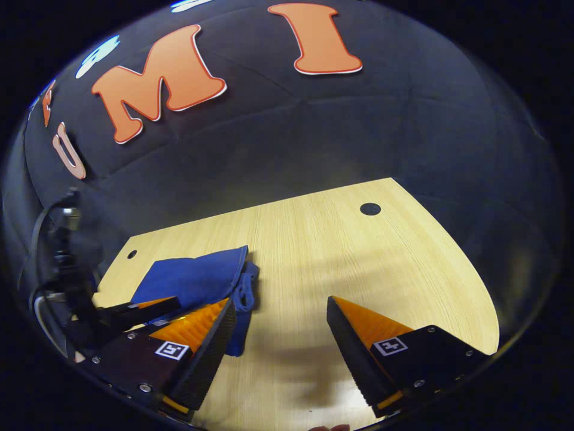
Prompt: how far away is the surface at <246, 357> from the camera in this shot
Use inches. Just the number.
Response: 8.9

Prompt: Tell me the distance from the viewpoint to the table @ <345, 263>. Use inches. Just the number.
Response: 13.6

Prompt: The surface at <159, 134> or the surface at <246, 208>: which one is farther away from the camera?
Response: surface at <246, 208>

